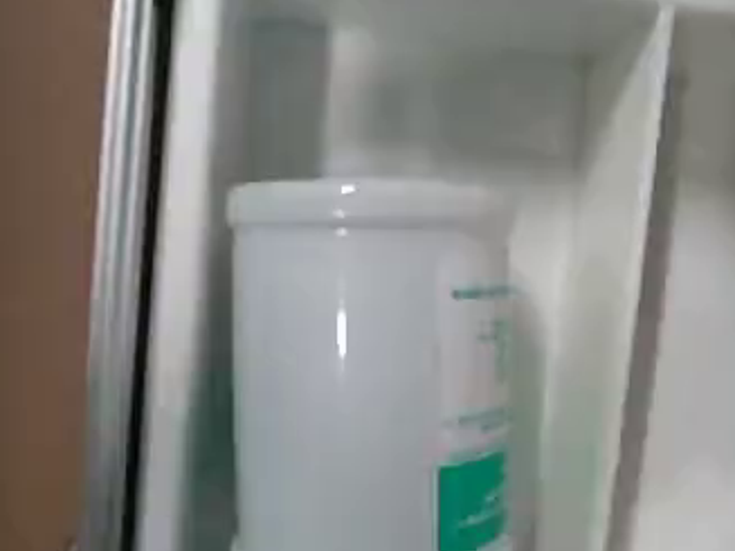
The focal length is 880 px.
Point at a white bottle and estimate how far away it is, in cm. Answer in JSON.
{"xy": [369, 284], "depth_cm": 11.6}
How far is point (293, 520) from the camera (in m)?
0.12
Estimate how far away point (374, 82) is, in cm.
15.4
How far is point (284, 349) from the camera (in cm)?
11.9
